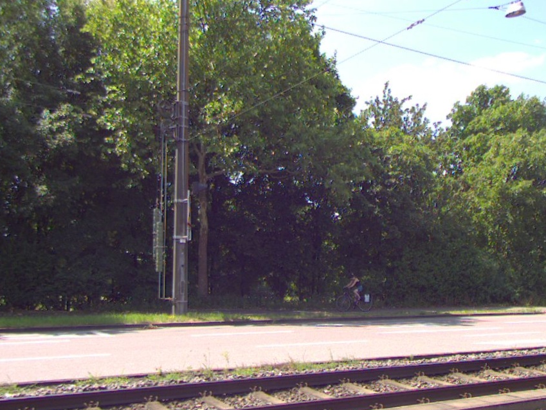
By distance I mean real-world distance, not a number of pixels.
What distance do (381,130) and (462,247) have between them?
6.94m

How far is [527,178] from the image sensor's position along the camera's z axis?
33.0 metres

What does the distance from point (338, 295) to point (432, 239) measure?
7143 millimetres

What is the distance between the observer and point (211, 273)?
95.1 feet

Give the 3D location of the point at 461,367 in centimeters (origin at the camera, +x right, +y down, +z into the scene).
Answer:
(279, 230, 920)

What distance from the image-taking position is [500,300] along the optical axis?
1201 inches

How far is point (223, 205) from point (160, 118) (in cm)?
899

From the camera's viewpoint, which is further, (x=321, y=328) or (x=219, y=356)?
(x=321, y=328)

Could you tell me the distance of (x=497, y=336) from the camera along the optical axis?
13.7 metres

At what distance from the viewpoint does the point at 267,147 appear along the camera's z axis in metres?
26.9

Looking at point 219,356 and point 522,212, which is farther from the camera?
point 522,212

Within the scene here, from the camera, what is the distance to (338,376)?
8.19 metres

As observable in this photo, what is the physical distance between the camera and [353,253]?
31.4m

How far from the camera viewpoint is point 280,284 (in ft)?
107

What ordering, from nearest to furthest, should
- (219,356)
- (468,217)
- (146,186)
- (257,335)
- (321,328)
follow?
1. (219,356)
2. (257,335)
3. (321,328)
4. (146,186)
5. (468,217)

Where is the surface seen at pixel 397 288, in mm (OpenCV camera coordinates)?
(6025, 3908, 30468)

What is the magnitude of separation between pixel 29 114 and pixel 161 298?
8.83 meters

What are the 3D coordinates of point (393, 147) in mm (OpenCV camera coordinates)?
(5679, -2601, 30281)

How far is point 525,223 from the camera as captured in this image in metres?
35.9

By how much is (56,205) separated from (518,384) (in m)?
21.2

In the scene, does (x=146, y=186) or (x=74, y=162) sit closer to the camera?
(x=74, y=162)

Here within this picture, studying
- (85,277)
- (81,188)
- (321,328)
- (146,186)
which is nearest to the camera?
(321,328)

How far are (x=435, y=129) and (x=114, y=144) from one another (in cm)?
1807
